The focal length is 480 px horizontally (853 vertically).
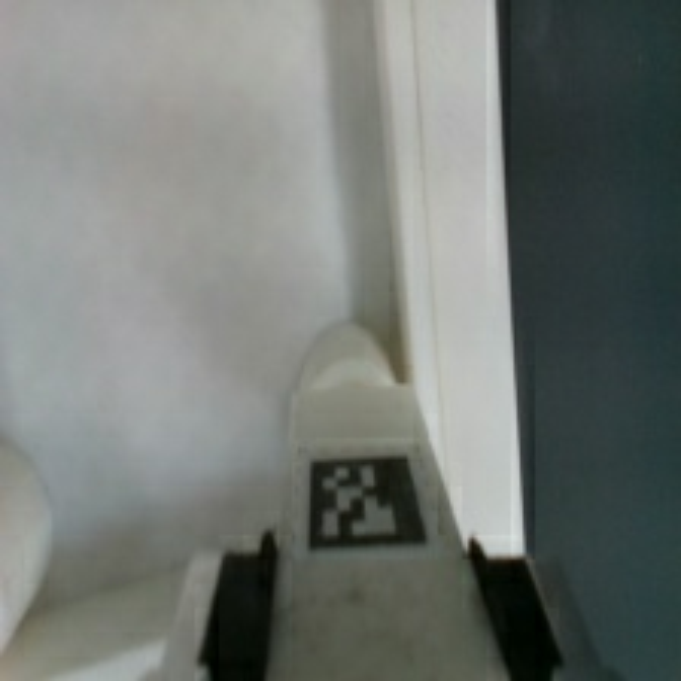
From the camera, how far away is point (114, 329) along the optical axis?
0.497 feet

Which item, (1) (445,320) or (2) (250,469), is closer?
(1) (445,320)

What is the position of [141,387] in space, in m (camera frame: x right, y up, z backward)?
(-0.065, -0.009, -0.154)

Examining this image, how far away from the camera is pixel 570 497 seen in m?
0.170

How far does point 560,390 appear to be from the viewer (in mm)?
165

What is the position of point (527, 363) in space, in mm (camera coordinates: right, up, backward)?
(62, -5, -163)

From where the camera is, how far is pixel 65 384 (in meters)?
0.153

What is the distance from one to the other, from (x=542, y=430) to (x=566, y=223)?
0.132ft

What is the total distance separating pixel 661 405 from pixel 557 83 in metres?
0.075

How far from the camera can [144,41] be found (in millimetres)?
141

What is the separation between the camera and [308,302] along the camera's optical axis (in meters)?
0.154

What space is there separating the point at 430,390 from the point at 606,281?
73 mm

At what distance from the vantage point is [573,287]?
6.33 inches

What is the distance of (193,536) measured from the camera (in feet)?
0.532

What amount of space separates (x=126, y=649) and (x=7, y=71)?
101 millimetres

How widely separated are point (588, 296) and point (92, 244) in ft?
0.523

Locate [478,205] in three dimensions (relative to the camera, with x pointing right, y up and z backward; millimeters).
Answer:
(35, 19, -126)

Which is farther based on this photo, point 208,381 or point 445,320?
point 208,381

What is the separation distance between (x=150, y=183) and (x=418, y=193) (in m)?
0.081

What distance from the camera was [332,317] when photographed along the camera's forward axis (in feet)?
0.508
